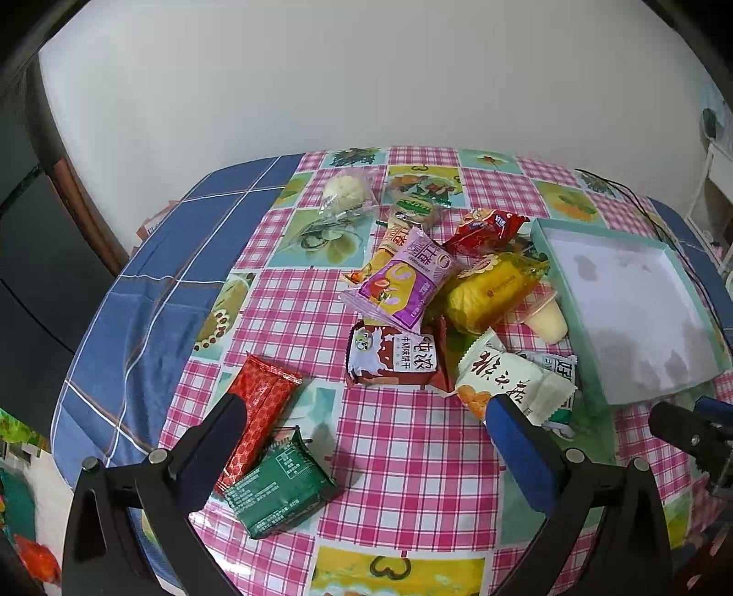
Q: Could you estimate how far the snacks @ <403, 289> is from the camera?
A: 19.6 centimetres
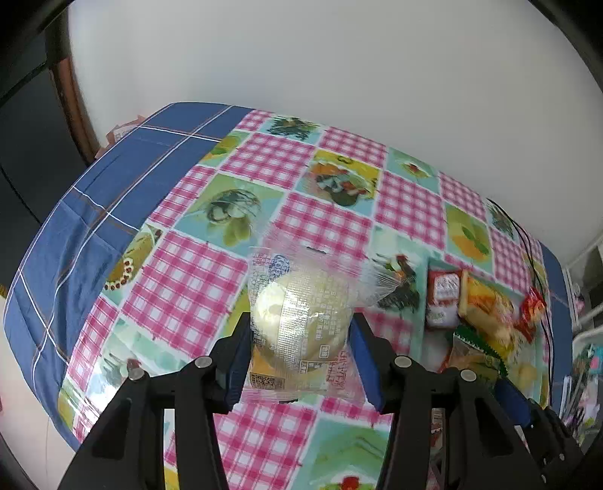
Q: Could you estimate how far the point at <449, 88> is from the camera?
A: 26.8 centimetres
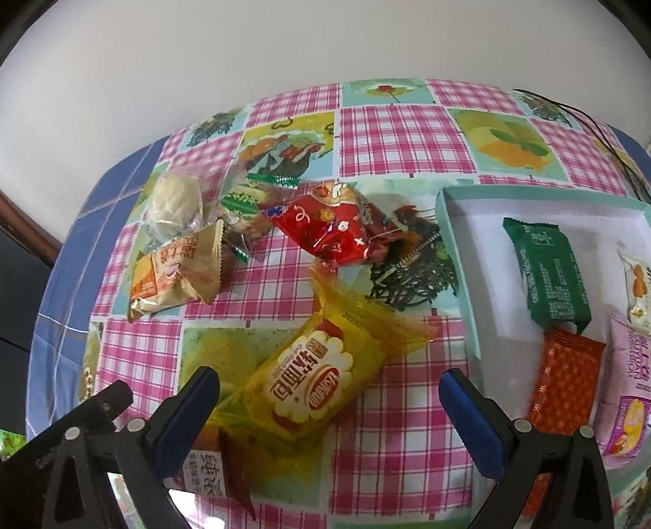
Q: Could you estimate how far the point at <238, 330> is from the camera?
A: 17.3 centimetres
